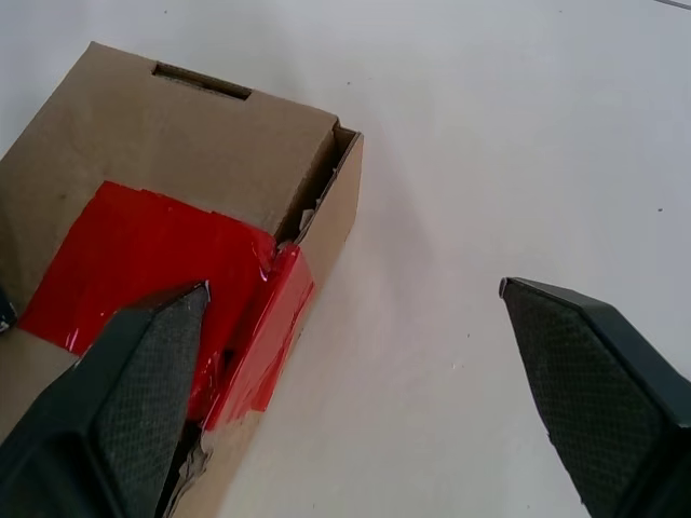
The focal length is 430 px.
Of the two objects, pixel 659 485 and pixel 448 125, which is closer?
pixel 659 485

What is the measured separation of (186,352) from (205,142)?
0.216 ft

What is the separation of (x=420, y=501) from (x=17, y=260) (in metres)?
0.137

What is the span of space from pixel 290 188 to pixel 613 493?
0.308ft

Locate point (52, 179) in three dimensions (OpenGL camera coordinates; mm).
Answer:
(-82, 23, -120)

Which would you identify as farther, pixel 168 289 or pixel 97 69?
pixel 97 69

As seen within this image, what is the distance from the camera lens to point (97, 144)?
0.406 ft

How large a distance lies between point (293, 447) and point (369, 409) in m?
0.029

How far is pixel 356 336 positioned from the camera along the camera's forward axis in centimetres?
15.6

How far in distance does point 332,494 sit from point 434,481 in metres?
0.033

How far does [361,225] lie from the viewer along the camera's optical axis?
0.174 meters

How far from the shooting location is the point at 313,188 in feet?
0.410

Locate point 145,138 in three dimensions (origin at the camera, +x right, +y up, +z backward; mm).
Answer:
(-57, 35, -124)

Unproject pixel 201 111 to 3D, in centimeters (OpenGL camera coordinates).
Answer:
(-4.1, 4.4, -12.7)

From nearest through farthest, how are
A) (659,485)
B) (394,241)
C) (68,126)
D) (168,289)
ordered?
(659,485), (168,289), (68,126), (394,241)

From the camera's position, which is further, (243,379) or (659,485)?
(243,379)

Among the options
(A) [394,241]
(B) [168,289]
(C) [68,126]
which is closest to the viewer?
(B) [168,289]

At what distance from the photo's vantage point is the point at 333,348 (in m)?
0.155

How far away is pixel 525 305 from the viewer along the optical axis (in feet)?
0.299

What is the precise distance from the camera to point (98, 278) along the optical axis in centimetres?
10.8

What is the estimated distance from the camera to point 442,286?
16.1 centimetres

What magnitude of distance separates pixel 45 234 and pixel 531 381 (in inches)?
4.96

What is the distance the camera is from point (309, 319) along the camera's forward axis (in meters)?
0.159
